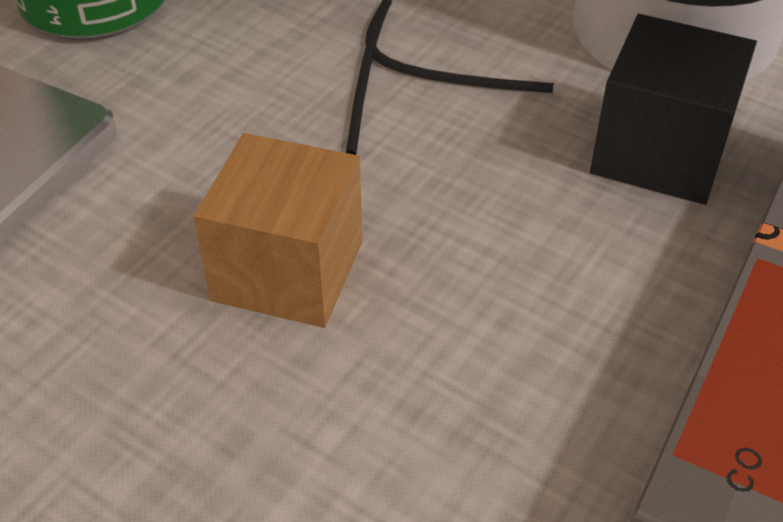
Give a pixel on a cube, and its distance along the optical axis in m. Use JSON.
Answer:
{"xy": [281, 228], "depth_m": 0.319}

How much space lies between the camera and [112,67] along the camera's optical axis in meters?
0.438

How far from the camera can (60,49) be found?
0.447 m

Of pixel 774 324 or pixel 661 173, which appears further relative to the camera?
pixel 661 173

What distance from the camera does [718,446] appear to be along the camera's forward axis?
0.274 metres

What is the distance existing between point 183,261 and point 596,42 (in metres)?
0.195

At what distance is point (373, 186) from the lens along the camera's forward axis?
0.390m

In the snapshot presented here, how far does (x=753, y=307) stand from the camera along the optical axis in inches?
12.02

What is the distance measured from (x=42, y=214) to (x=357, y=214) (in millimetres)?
118

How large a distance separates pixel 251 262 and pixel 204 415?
50mm

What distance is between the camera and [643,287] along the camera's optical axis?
1.170 feet

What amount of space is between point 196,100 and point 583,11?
0.538ft

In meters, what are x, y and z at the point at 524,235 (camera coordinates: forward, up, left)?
(0.373, 0.009, -0.047)

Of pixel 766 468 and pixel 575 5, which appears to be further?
pixel 575 5

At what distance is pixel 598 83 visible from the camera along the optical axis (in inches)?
16.94

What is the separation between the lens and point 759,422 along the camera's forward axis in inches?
10.98

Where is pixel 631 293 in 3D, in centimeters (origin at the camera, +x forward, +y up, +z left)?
(35.5, -1.1, -8.1)

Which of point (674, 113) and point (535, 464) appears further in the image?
point (674, 113)
